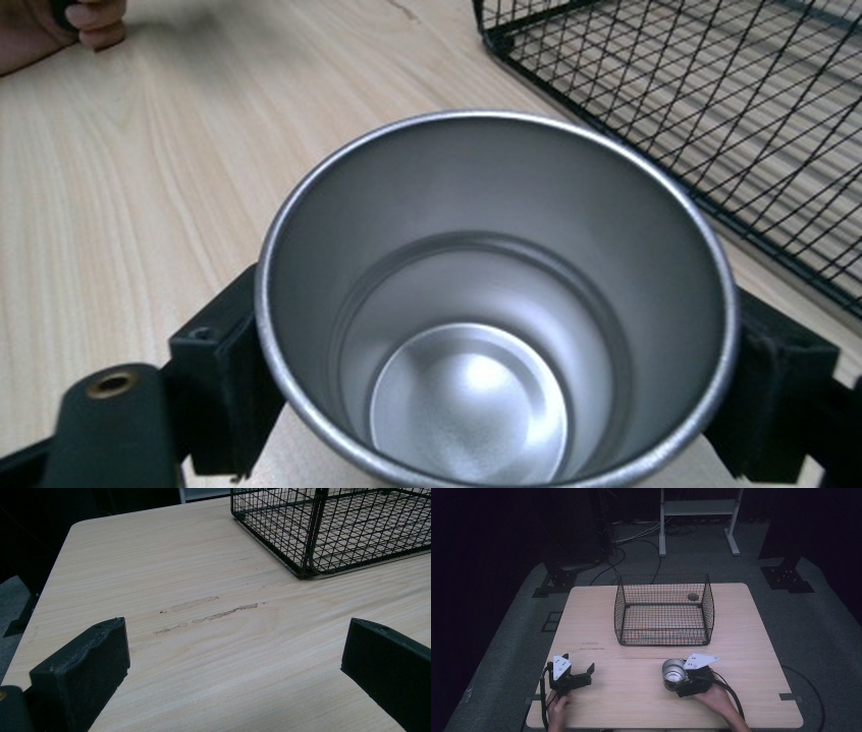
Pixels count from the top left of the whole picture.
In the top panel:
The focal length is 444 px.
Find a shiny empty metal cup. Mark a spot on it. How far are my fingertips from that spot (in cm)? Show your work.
Where the fingertips would meet: pixel (465, 269), depth ≈ 11.2 cm
Shiny empty metal cup: pixel (488, 253), depth ≈ 10.9 cm
Forward = object depth - fingertip depth = 10.9 - 11.2 = -0.3 cm
Right of the fingertips ≈ 0.6 cm
Down from the fingertips ≈ -0.4 cm
Total distance = √(forward² + right² + down²) = √((-0.3)² + 0.6² + (-0.4)²) = 0.8 cm
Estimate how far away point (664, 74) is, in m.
0.258
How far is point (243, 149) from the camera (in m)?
0.226
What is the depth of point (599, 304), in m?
0.096
